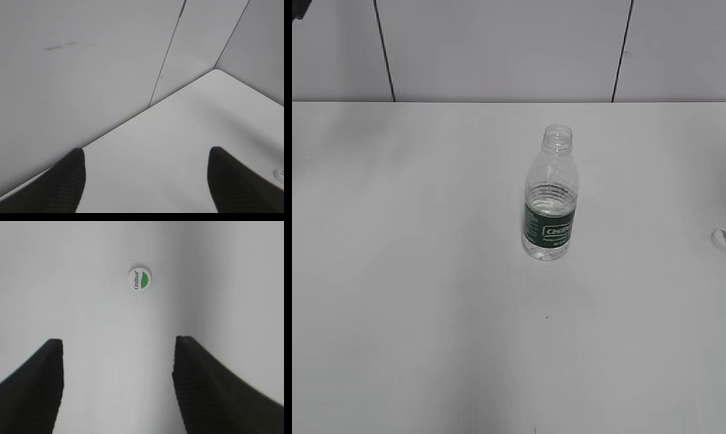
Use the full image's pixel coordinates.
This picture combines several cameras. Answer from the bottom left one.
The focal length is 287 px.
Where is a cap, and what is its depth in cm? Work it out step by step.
Pixel: (140, 278)
Edge pixels: (128, 278), (152, 278)
Apparent size = 152 - 128 = 24 px
Actual size ≈ 3.0 cm
Depth = focal length × actual size / apparent size = 287 × 3.0 / 24 = 35.9 cm
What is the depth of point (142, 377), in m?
0.377
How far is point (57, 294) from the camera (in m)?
0.382
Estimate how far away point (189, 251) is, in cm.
36.3
